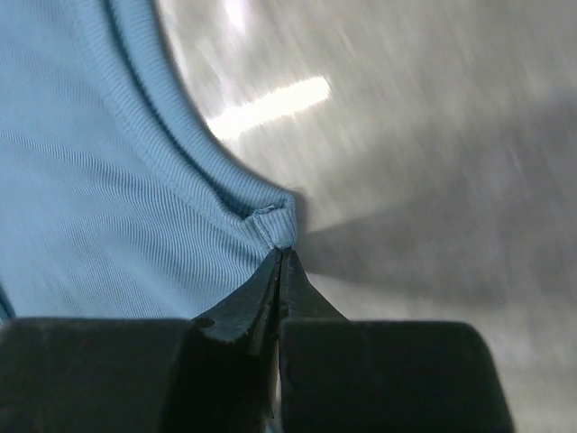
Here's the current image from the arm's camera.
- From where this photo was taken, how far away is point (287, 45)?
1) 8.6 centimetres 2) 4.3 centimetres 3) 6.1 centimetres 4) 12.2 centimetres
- 4
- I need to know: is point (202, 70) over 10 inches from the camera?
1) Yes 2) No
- 2
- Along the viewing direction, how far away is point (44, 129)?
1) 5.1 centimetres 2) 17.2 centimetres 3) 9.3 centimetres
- 2
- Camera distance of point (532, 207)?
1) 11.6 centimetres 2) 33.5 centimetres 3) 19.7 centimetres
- 1
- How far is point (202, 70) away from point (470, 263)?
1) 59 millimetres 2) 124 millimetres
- 2
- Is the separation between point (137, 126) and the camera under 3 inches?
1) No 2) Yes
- 1
